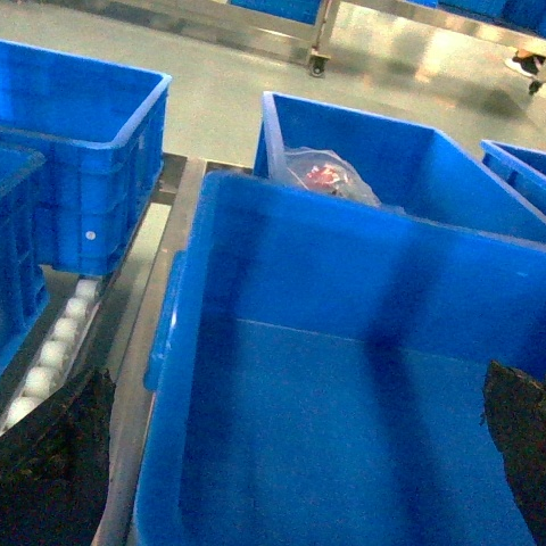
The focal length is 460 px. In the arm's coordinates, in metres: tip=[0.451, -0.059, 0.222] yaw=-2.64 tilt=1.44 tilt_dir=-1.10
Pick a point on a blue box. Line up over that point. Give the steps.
Blue box: pixel (329, 346)
Spot straight below the gripper: below the image
Error right in the image ≈ 0.124 m
Error up in the image ≈ 0.289 m
Image right, in the arm's axes = (cos(yaw), sin(yaw)) = (cos(-2.64), sin(-2.64)) = (-0.877, -0.481)
Image up, in the arm's axes = (-sin(yaw), cos(yaw)) = (0.481, -0.877)
Move = error right · image right + error up · image up = 0.124 · (-0.877, -0.481) + 0.289 · (0.481, -0.877) = (0.030, -0.313) m
Goal = tip + move = (0.451, -0.059) + (0.030, -0.313) = (0.481, -0.372) m
Length of the move = √(0.030² + (-0.313)²) = 0.314 m
Already lined up (within 0.02 m)? 0.314 ≥ 0.02, so no
